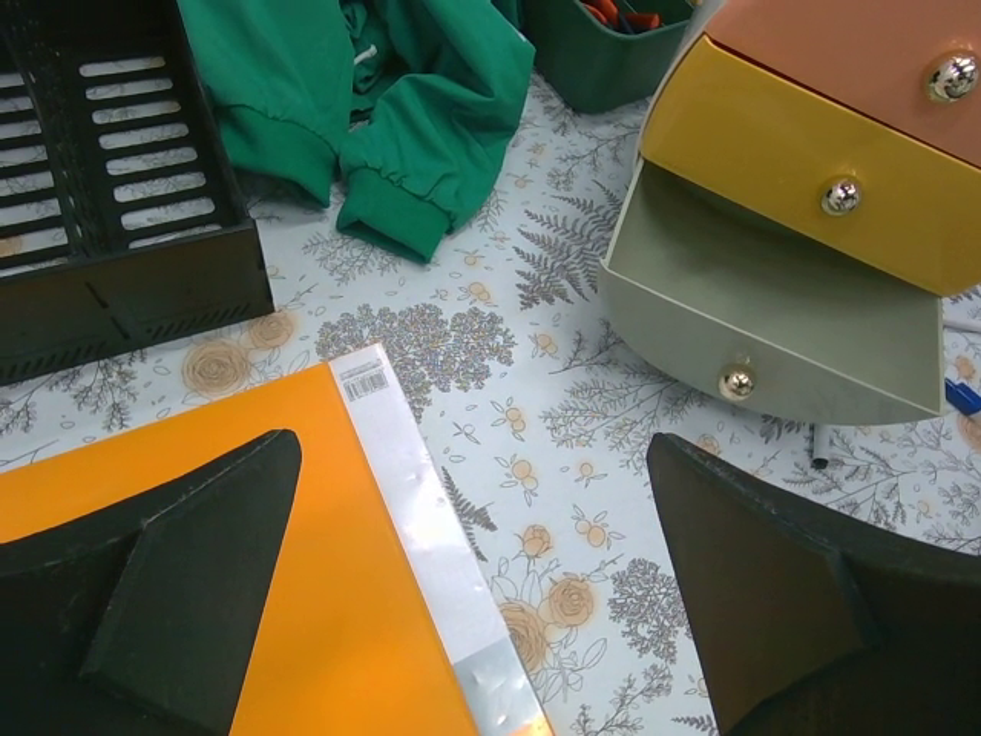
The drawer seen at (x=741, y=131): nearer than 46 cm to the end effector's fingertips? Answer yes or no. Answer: Yes.
